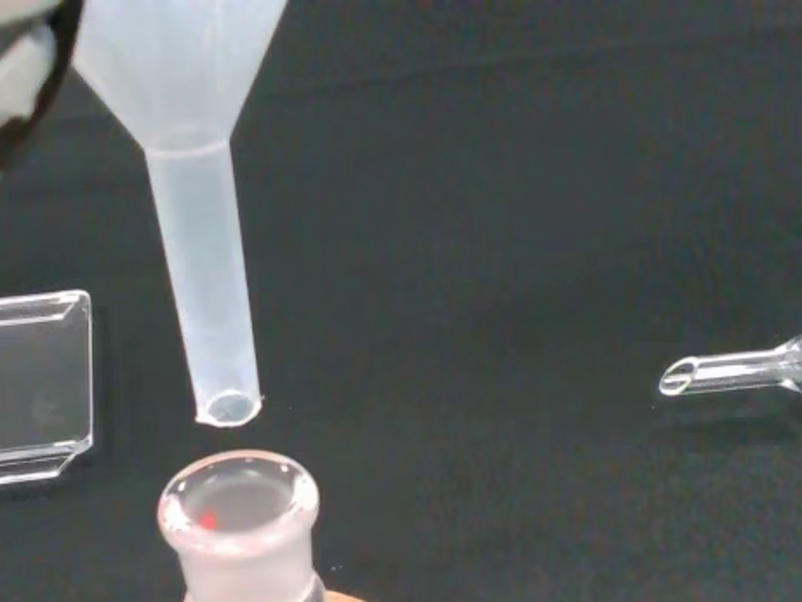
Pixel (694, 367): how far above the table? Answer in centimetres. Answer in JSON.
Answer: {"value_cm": 1.8}
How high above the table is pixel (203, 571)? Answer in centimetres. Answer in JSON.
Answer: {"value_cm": 8.0}
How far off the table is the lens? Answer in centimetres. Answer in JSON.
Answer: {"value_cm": 21.0}
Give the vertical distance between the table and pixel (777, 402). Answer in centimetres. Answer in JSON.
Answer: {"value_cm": 0.0}
